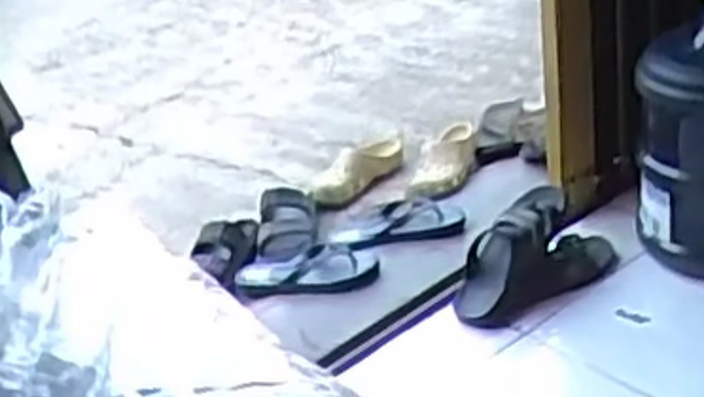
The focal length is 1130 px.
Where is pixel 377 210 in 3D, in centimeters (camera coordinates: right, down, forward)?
(5.1, 2.4, 224.4)

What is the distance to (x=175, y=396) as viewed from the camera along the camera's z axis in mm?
821

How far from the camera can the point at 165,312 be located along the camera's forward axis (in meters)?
0.894

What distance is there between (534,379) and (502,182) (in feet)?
1.999

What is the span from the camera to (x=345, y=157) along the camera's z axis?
8.091ft

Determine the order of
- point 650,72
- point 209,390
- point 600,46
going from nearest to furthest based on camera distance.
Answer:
1. point 209,390
2. point 650,72
3. point 600,46

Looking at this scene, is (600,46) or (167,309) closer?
(167,309)

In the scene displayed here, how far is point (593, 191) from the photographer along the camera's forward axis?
2.148m

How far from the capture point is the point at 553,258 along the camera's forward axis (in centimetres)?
189.4

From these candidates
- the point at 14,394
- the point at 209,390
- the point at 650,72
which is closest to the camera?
the point at 14,394

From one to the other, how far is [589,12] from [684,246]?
1.375ft

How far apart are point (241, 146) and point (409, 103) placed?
0.433m

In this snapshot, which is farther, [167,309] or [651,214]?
[651,214]

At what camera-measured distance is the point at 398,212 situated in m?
2.178

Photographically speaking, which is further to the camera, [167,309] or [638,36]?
[638,36]

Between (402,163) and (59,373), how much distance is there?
1862 mm

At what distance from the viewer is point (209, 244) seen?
2105mm

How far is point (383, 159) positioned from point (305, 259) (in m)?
0.464

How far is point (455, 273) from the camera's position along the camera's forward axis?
201.9cm

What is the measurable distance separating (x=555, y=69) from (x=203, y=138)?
117.1 cm

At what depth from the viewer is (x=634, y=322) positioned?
5.867ft

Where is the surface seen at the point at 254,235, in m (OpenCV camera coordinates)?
(-0.190, 0.072, 2.215)

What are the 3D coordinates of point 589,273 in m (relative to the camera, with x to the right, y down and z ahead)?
(0.400, 0.126, 1.898)
